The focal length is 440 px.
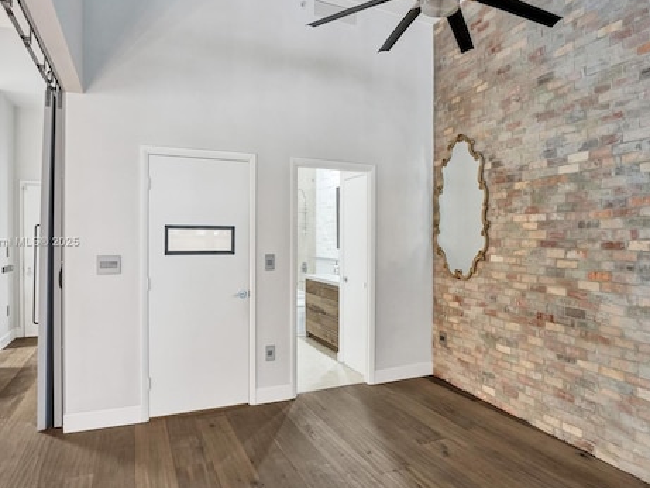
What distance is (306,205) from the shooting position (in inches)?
295

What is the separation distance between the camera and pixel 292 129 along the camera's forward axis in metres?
4.04

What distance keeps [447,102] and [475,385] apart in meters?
2.80

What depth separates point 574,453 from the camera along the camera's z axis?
9.71ft

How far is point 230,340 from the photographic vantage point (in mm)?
3863

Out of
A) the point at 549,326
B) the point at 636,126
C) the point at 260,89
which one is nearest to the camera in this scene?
the point at 636,126

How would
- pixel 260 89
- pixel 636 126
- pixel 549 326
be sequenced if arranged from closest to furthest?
pixel 636 126 < pixel 549 326 < pixel 260 89

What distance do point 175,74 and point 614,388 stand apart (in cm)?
400

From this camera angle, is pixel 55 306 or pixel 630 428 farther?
pixel 55 306

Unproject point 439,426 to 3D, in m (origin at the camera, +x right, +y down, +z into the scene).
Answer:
(0.90, 1.44, 3.41)

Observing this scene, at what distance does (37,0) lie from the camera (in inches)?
81.1

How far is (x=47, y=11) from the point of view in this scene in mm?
2187

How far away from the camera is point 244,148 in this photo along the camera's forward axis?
388 cm

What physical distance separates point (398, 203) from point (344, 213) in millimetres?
688

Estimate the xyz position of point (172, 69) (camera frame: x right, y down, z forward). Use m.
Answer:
(-1.24, -1.43, 3.67)

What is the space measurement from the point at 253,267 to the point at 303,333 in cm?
290

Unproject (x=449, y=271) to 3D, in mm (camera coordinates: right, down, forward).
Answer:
(1270, 279, 4395)

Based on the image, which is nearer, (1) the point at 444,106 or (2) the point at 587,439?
(2) the point at 587,439

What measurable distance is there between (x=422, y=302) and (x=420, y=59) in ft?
8.44

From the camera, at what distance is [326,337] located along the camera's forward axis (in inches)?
226

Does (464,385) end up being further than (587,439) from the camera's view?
Yes

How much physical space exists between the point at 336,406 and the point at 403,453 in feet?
3.14

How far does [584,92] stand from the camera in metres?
2.98
